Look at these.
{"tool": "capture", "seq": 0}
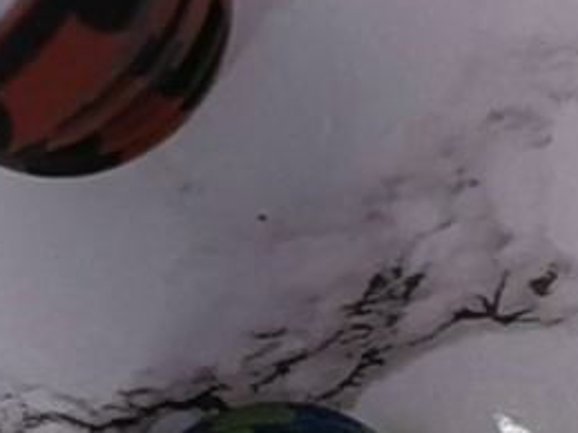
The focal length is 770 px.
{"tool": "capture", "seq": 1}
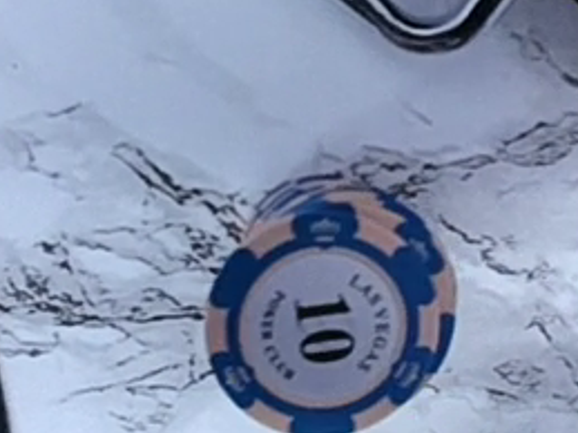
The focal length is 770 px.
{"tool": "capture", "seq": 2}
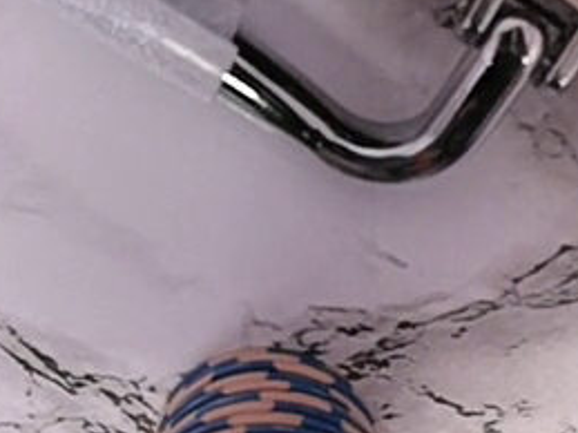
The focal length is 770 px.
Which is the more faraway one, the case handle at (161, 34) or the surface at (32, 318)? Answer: the surface at (32, 318)
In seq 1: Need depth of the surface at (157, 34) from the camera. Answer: about 178mm
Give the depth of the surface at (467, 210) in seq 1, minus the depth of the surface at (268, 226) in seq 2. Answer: 58mm
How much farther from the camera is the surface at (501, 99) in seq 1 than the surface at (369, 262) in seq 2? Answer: 55mm
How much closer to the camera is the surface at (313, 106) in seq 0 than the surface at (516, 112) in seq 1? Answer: 93mm
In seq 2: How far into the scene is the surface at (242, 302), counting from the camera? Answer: about 132mm
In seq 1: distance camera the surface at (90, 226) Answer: about 180mm
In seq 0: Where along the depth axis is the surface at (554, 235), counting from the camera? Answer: about 98mm
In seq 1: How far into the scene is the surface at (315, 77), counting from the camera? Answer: about 182mm
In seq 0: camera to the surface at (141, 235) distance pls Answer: about 96mm
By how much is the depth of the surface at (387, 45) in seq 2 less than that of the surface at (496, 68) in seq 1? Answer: 59mm
